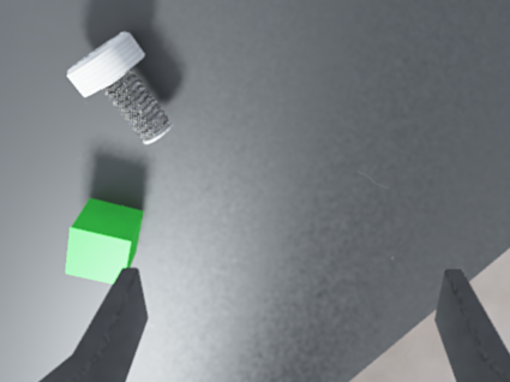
1. Is the gripper going to be short of the cube even after moving 5 cm in the direction it points? (yes/no)
Yes.
2. Gripper aimed at the surface at 383,82, within 2 cm? (yes/no)
No.
3. What is the bolt's position relative to the fingertips, in the tool frame, in centimetres?
left 6.9, up 2.4, forward 9.9
4. I need to know whether the surface at 407,172 is less than 27 cm from the hand's fingertips. (yes/no)
Yes.
